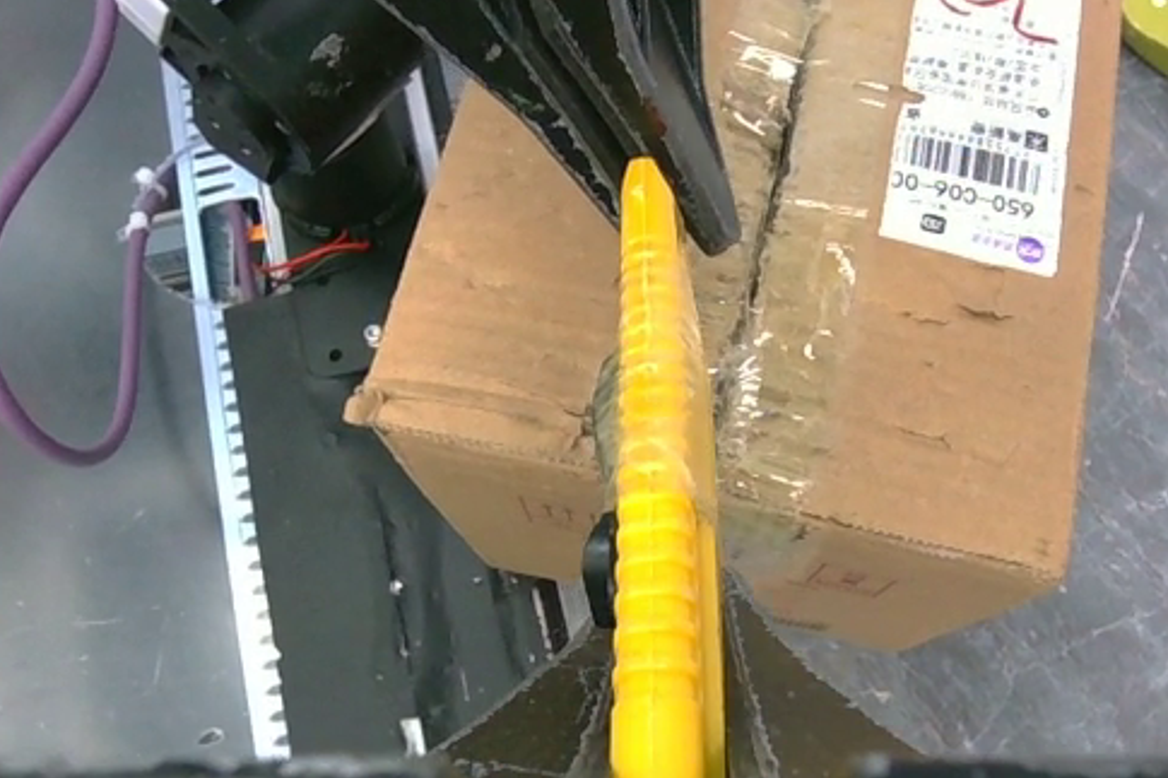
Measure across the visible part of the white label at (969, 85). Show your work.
Physical size ≈ 4.9 cm
Opposite edges: (907, 76), (1069, 101)
Size in pixels = sqrt((1069 - 907)^2 + (101 - 76)^2) = 164 px
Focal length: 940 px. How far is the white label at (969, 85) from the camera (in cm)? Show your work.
Distance from the camera = focal length * physical size / size in pixels = 940 * 4.9 / 164 = 28.1 cm
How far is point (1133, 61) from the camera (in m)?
0.52
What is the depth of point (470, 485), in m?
0.27
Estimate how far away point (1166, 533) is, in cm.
43.3
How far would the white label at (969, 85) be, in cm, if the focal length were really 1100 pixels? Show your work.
Distance from the camera = focal length * physical size / size in pixels = 1100 * 4.9 / 164 = 32.9 cm
